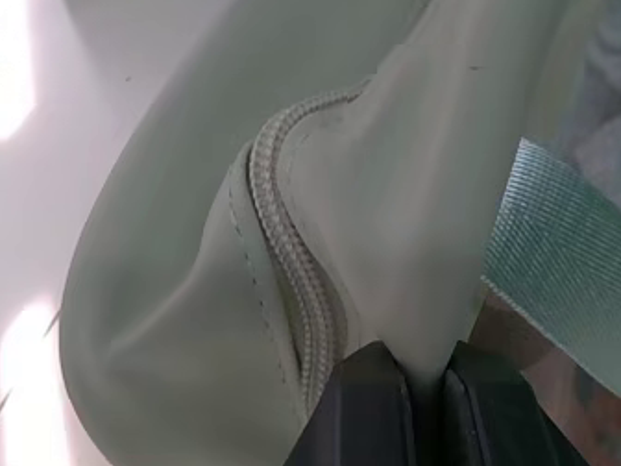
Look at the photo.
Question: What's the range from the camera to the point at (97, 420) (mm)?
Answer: Estimated at 116 mm.

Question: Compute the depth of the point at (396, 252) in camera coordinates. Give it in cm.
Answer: 8.7 cm or so.

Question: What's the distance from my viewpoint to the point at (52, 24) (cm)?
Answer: Approximately 47.0 cm.

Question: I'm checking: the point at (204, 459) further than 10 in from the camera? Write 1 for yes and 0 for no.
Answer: 0

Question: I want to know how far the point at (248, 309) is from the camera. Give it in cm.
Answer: Its depth is about 11.2 cm.

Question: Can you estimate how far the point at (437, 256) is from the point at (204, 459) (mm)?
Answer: They're about 54 mm apart.

